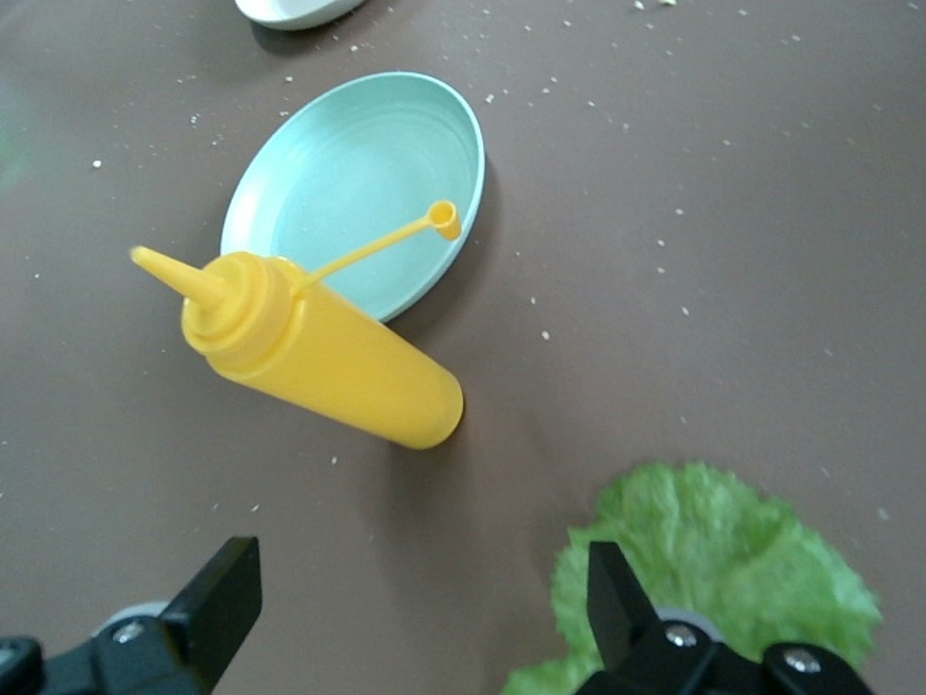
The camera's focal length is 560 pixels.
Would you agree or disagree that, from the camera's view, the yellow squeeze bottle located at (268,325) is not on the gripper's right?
agree
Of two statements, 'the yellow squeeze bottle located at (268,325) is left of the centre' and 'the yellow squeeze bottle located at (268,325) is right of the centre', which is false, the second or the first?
the second
